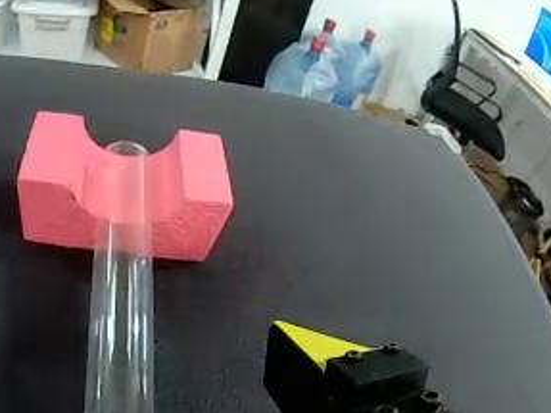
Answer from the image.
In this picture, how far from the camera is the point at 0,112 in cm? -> around 19 cm
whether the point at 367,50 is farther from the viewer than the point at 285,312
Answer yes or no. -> yes
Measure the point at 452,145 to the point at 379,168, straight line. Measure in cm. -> around 16 cm
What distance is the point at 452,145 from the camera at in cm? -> around 41 cm
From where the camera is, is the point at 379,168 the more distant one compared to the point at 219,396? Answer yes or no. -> yes
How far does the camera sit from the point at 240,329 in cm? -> around 16 cm
